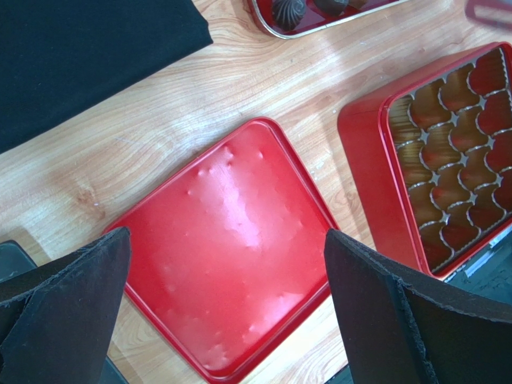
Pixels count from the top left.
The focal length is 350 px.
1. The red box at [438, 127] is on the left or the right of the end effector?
I'm going with right.
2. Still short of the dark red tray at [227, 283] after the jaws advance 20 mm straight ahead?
Yes.
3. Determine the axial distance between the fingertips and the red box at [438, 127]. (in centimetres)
Something like 18.6 cm.
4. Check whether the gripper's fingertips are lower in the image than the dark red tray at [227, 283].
No.
